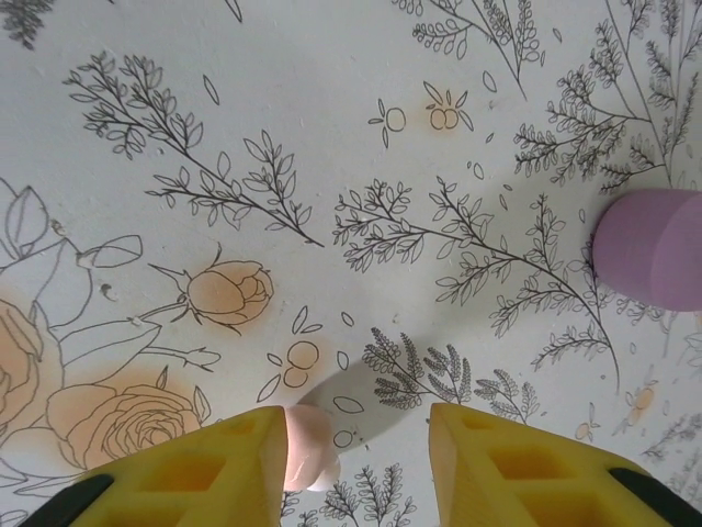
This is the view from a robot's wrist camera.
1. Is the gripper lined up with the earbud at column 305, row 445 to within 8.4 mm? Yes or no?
No
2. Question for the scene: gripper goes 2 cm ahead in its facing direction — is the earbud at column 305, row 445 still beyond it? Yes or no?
No
